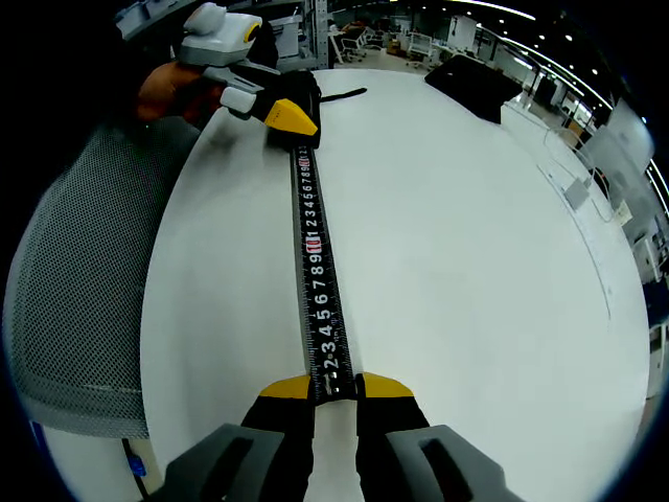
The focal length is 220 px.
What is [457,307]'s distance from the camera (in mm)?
140

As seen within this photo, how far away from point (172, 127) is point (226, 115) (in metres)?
0.097

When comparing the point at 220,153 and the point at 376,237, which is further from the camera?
the point at 220,153

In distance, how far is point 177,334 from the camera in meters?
0.133

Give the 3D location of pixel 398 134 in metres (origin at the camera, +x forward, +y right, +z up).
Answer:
(0.226, 0.074, 0.157)

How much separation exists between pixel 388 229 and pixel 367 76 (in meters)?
0.407

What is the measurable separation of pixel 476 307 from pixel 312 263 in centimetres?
12.3

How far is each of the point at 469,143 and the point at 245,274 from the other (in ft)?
1.013

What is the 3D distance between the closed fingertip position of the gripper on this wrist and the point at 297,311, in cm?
4.7

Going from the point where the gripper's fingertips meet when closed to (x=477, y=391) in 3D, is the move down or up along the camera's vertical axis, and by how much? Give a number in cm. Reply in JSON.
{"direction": "down", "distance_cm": 2.6}

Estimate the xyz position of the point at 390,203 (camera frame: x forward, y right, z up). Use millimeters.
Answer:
(179, 45, 52)

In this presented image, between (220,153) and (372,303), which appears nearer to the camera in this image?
(372,303)

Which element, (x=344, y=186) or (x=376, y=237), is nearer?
(x=376, y=237)

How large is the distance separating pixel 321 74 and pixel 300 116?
345 millimetres

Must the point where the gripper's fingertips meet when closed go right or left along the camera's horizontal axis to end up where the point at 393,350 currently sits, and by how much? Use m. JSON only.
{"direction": "right", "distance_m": 0.032}

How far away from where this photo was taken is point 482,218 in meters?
0.173

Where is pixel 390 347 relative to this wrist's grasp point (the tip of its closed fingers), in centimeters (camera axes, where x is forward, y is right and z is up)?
(0.5, 3.0, 1.0)

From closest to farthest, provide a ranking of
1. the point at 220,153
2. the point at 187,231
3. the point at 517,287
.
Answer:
the point at 517,287, the point at 187,231, the point at 220,153

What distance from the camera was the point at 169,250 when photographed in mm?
165

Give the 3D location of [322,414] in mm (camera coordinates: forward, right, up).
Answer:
(113, -9, -91)

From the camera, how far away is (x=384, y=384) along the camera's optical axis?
9.1cm

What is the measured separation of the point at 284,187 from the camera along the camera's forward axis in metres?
0.189

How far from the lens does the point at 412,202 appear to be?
0.588 ft

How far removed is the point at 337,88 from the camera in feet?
1.008

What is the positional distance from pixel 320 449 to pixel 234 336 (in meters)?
0.094

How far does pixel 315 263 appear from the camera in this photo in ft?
0.459

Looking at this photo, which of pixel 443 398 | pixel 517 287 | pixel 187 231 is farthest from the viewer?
pixel 187 231
